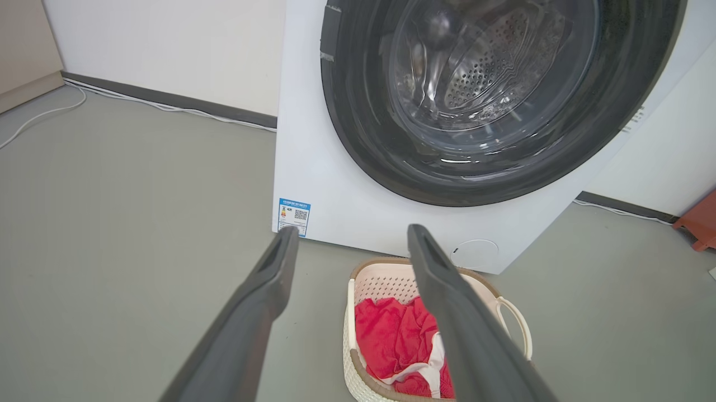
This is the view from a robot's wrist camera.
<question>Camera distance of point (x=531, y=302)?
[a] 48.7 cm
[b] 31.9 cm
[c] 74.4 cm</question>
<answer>c</answer>
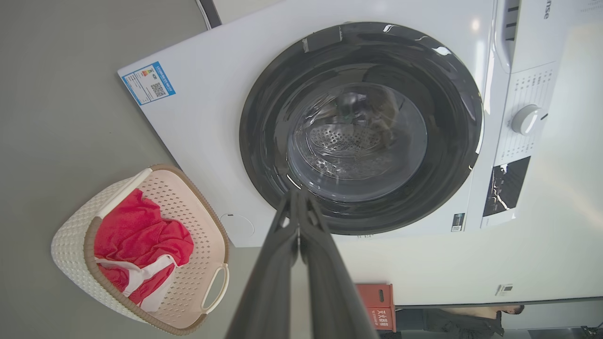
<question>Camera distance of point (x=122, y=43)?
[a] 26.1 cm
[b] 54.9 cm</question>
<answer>b</answer>
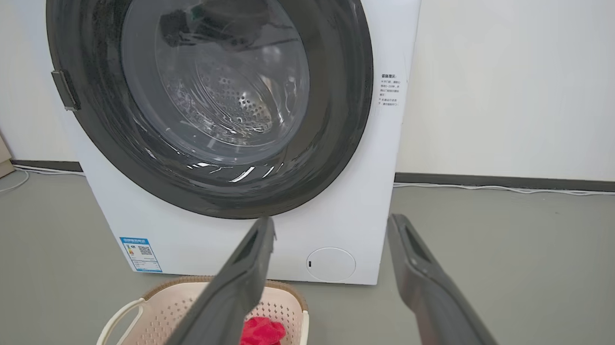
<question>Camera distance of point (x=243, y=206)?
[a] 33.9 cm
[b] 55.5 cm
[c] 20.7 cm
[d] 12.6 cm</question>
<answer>b</answer>
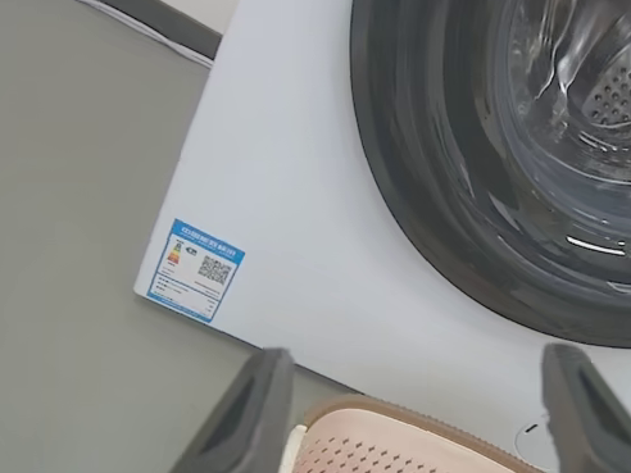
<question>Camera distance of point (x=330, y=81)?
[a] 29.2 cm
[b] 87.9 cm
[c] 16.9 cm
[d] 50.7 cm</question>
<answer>d</answer>
